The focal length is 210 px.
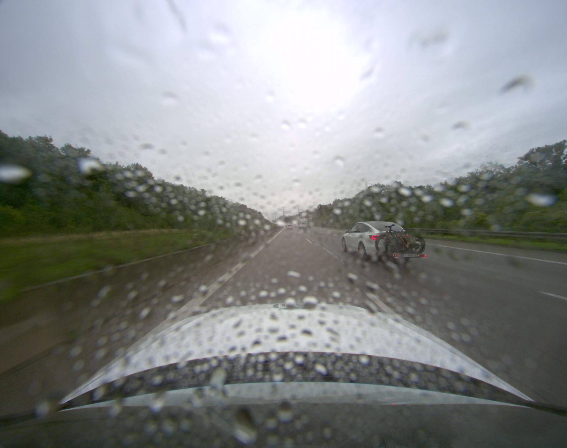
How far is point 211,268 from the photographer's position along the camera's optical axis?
296 inches

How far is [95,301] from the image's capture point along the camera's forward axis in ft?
11.3

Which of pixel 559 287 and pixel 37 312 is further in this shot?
pixel 559 287

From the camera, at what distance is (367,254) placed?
316 inches

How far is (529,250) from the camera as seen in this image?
1011 cm

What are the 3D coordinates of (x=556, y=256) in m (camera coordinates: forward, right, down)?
(8.55, 10.85, 1.32)

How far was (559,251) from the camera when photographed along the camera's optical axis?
378 inches

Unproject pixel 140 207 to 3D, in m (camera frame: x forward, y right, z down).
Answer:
(55.77, -38.49, -3.90)

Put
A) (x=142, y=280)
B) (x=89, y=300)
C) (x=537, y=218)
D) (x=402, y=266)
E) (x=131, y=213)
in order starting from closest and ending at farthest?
(x=89, y=300) < (x=142, y=280) < (x=402, y=266) < (x=537, y=218) < (x=131, y=213)

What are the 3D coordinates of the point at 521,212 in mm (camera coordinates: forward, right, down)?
(16208, 17855, -762)

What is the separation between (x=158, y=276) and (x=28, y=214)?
38017 mm

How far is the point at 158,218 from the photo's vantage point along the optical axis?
55808mm

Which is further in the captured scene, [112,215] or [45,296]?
[112,215]

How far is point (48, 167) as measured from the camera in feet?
125

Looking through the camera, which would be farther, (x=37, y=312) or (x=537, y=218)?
(x=537, y=218)

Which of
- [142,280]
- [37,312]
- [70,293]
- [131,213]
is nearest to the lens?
[37,312]

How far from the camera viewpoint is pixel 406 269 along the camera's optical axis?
648 centimetres

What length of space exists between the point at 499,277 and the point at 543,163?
3051 inches

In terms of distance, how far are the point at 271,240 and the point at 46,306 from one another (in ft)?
59.0

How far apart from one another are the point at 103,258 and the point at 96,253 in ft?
1.65

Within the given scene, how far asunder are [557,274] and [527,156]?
248 ft

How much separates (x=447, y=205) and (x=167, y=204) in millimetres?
78504

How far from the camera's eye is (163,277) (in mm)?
5180
